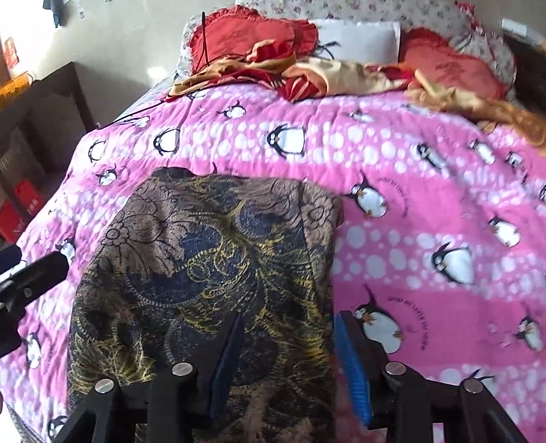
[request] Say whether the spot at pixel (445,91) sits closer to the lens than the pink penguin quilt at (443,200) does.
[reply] Nope
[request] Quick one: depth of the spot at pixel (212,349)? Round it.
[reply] 8 cm
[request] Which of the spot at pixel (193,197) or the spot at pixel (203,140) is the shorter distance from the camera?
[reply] The spot at pixel (193,197)
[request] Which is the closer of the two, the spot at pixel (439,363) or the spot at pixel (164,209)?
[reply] The spot at pixel (439,363)
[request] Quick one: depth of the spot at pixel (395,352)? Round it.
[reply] 17 cm
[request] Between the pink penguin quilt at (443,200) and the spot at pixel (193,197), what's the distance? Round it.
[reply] 26 cm
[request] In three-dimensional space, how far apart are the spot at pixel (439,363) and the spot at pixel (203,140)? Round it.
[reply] 38 cm
